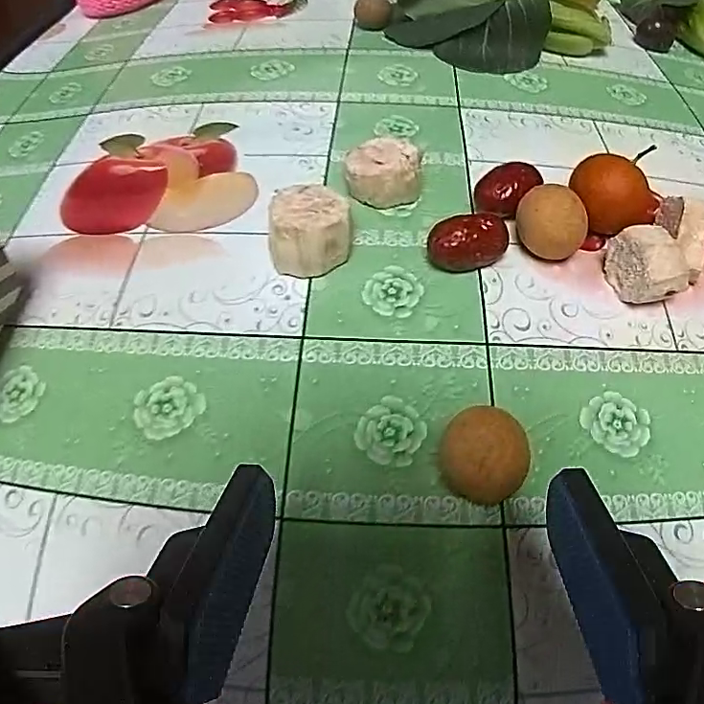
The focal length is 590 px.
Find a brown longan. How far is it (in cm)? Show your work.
Position in the image: (483, 455)
Edges: (462, 499), (506, 411)
Size in the image = √((506 − 462)² + (499 − 411)²) = 98 px
True size ≈ 2.5 cm
Distance = focal length × true size ÷ size in the image = 590 × 2.5 ÷ 98 = 15.1 cm
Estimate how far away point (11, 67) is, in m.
0.297
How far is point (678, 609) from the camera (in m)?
0.073
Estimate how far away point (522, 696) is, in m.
0.120
